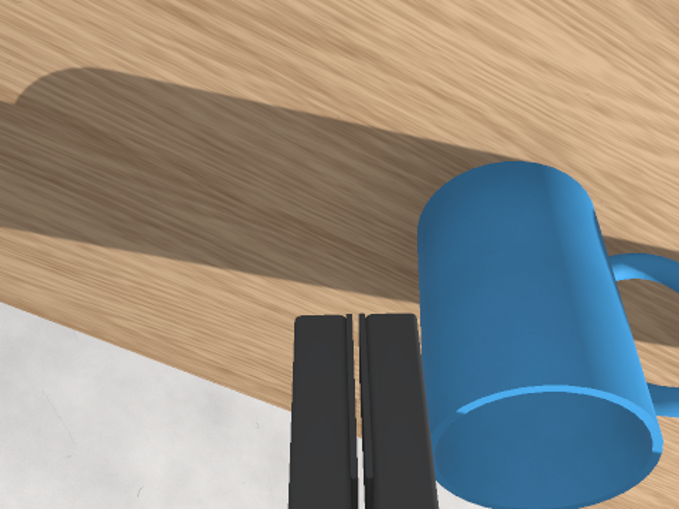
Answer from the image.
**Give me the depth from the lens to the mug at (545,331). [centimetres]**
23.7 centimetres

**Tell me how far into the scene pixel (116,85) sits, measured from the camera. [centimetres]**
28.5 centimetres

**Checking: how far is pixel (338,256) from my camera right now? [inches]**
13.4 inches

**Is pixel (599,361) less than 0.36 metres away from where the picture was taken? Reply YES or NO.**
YES

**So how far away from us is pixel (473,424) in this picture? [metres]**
0.290 metres

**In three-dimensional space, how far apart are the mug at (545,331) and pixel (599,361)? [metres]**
0.017 metres

